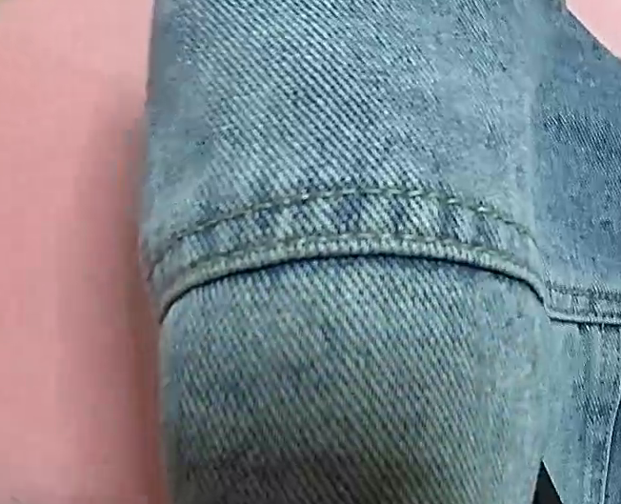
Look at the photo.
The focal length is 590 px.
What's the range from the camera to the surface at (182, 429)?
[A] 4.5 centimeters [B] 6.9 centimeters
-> B
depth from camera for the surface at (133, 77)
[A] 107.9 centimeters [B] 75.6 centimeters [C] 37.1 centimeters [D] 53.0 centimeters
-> C
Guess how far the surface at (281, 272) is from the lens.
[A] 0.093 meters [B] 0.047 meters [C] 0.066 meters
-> C
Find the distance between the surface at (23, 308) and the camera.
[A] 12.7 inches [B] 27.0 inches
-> A
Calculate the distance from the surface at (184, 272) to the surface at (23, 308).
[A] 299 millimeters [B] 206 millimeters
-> A
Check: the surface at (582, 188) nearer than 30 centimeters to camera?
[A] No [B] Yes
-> B
